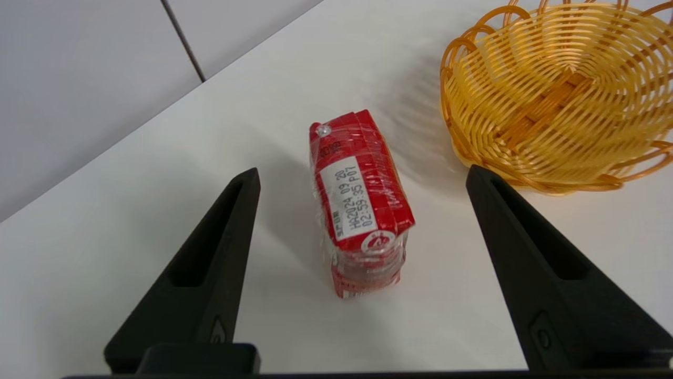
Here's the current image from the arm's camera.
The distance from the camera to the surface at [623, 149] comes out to 17.6 cm.
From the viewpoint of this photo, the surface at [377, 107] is 25.1 cm away.
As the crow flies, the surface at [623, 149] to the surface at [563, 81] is 7.0 cm.
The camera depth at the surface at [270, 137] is 24.3 cm.
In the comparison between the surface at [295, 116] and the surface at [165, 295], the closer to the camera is the surface at [165, 295].
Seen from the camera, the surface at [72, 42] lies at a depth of 19.8 cm.
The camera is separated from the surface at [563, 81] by 22.3 cm.
